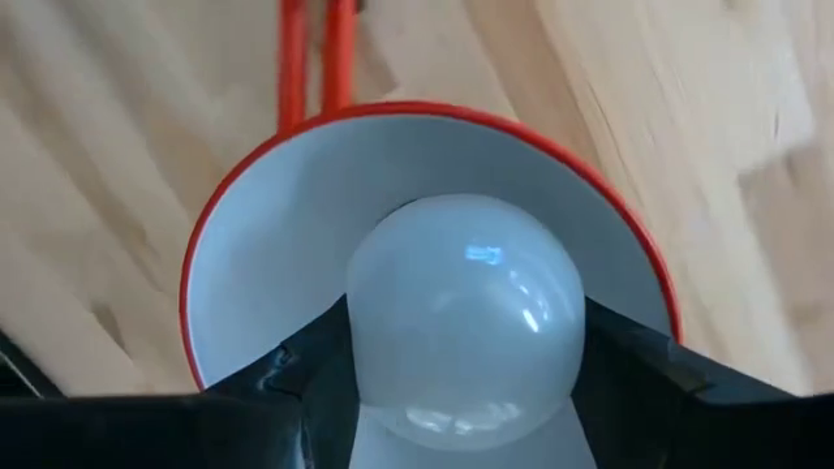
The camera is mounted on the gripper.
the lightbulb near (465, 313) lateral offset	Left by 0.2 cm.
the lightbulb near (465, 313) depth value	8.4 cm.
